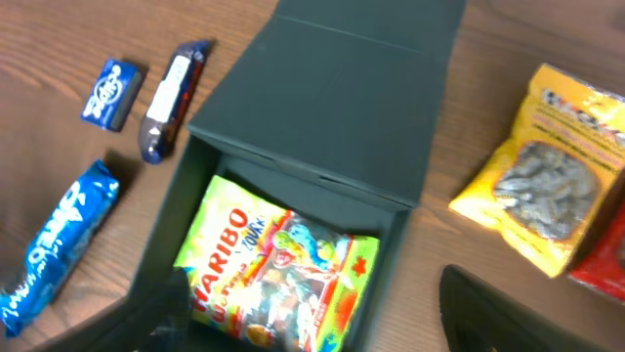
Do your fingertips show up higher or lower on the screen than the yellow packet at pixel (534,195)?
lower
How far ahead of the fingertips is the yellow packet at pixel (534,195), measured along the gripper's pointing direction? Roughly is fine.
0.18 m
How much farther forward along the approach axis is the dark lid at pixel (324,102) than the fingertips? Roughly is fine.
0.22 m
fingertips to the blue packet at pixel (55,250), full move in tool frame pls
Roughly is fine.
0.26 m left, 0.13 m down and 0.18 m forward
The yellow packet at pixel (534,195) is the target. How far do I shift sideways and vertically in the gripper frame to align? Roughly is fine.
0.20 m right and 0.06 m down
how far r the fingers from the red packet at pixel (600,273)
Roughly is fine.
0.31 m
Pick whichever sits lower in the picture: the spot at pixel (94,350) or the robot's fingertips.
the spot at pixel (94,350)
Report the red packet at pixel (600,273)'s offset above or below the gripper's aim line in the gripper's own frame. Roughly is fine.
0.12 m down
